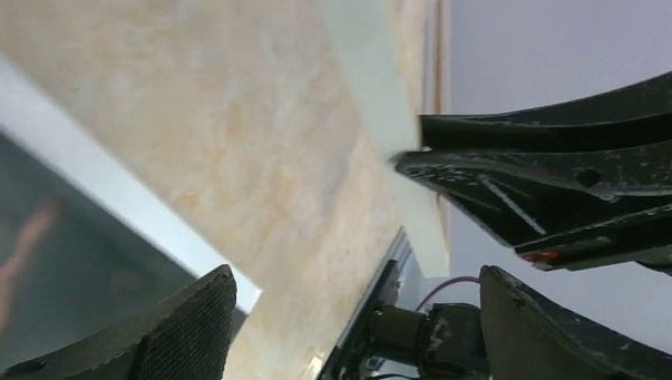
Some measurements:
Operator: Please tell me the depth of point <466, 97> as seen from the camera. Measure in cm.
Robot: 70.8 cm.
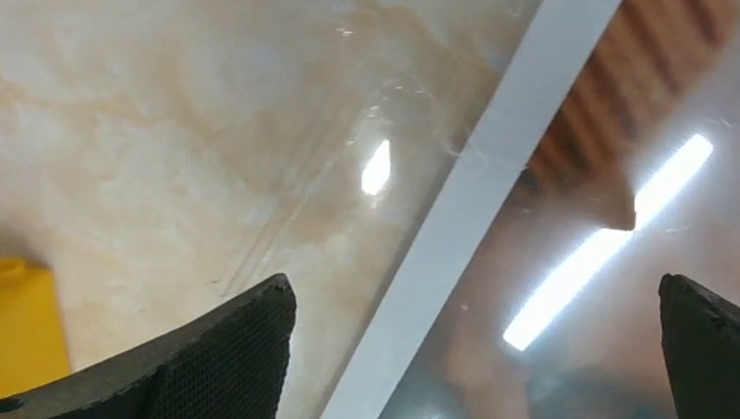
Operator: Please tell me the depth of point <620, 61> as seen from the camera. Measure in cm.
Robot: 14.3 cm.
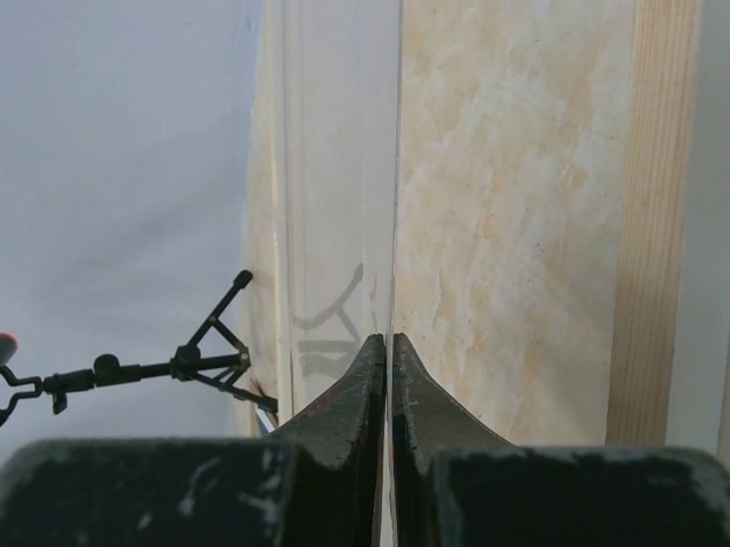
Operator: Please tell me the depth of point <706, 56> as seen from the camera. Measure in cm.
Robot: 10.4 cm.
